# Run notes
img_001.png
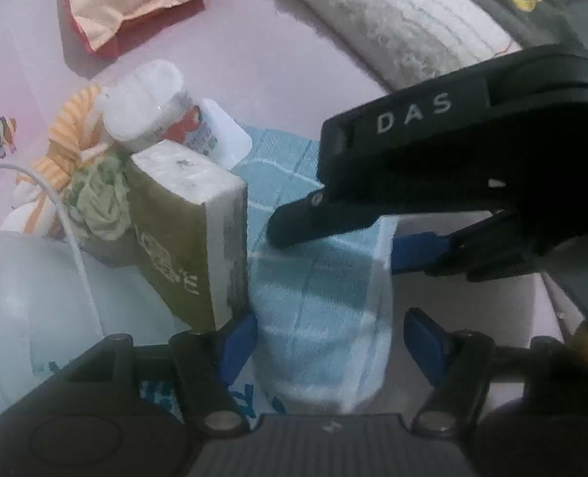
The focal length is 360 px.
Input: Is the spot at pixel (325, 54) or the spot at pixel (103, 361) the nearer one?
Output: spot at pixel (103, 361)
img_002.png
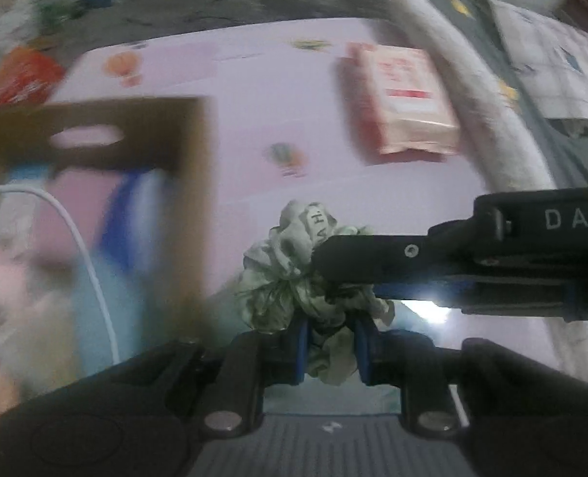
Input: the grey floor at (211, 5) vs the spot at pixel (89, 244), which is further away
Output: grey floor at (211, 5)
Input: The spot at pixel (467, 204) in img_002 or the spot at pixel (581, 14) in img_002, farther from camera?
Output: spot at pixel (581, 14) in img_002
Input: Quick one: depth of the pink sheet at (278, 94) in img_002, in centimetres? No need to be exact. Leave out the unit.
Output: 47
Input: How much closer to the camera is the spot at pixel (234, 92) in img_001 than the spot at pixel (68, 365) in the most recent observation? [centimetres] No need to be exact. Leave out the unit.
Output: 5
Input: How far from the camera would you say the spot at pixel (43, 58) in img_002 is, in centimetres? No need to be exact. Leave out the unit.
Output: 97
